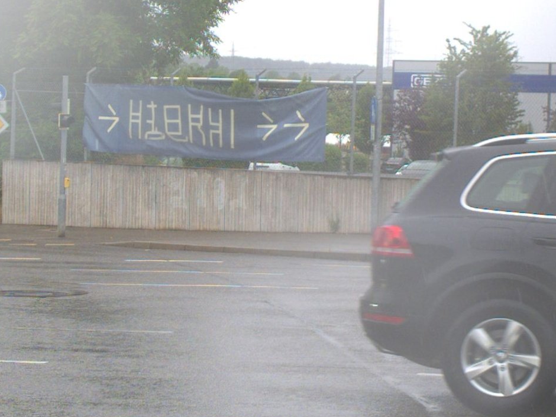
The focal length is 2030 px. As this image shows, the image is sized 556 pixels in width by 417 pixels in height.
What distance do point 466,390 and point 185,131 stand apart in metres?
31.6

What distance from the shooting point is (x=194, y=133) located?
142 feet

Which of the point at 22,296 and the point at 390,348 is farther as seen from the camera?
the point at 22,296

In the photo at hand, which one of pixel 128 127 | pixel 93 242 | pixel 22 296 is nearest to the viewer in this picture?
pixel 22 296

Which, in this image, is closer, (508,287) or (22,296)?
(508,287)

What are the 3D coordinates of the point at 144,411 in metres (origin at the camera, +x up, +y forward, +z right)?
(-1.25, 12.51, -0.82)

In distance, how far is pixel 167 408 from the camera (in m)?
12.5

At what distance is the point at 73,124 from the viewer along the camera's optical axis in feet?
160

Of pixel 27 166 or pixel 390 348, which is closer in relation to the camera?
pixel 390 348

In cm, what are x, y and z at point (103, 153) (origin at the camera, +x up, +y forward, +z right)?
(133, 4905, -424)

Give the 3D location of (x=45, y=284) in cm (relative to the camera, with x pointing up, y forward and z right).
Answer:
(-95, 2547, -292)

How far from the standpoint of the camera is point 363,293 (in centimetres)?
1245

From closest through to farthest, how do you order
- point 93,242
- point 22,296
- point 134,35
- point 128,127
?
point 22,296
point 93,242
point 128,127
point 134,35

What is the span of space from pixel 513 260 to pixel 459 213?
53 cm

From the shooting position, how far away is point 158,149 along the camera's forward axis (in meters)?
44.1

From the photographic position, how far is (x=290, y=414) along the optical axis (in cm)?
1227

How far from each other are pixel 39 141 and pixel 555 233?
123 ft

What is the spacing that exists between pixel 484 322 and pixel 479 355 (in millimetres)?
223

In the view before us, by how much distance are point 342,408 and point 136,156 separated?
1451 inches

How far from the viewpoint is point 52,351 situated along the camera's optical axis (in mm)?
16180

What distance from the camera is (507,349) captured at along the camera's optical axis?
40.0 feet

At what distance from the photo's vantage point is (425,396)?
484 inches

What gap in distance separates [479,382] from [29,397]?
2949 millimetres
